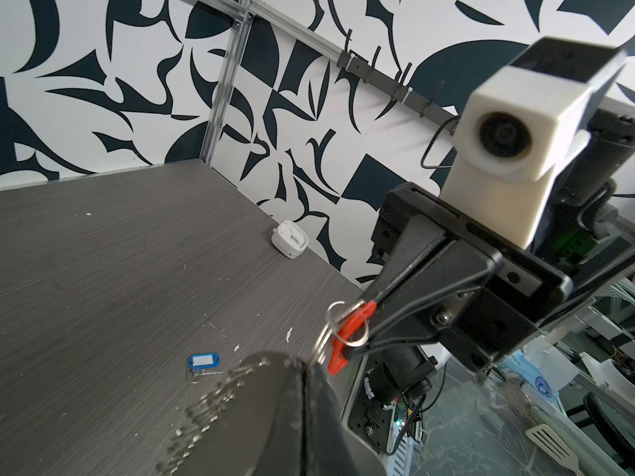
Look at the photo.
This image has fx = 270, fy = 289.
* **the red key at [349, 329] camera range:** 12 cm
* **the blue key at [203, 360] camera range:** 42 cm
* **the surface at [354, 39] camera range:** 63 cm
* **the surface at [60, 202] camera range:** 49 cm
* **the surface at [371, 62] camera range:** 63 cm
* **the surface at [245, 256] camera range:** 64 cm
